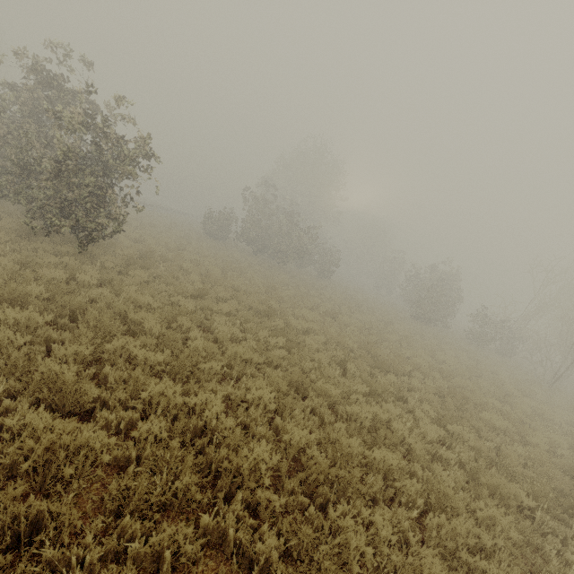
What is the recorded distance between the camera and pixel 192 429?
4617mm

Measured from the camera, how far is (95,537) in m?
3.04

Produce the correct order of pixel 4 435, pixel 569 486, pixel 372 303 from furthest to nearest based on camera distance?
pixel 372 303 > pixel 569 486 > pixel 4 435

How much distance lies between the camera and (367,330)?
50.2 feet

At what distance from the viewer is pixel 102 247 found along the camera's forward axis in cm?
1200

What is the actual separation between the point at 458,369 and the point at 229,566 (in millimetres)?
14307

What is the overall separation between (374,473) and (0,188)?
1574 cm

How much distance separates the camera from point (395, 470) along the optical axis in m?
5.12

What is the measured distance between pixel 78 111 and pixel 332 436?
11.3 metres

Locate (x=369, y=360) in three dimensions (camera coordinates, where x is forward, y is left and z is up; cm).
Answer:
(1108, -320, -286)

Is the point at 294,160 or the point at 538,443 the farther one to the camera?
the point at 294,160

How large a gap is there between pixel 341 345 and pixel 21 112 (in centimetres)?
1614

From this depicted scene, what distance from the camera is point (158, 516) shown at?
3213 mm

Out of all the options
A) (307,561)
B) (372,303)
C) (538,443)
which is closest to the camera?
(307,561)

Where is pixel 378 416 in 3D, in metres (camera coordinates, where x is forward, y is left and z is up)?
(6.81, -2.16, -3.07)

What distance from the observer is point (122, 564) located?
2.91m

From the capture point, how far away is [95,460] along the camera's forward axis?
3820 millimetres

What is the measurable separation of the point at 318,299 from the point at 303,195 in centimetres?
2889

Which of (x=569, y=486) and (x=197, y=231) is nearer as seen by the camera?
(x=569, y=486)

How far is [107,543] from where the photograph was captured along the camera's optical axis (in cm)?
285

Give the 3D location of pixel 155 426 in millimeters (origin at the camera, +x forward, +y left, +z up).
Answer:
(4086, 1871, -1986)

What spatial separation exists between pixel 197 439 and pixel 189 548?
5.27 feet

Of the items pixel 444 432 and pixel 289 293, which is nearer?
pixel 444 432
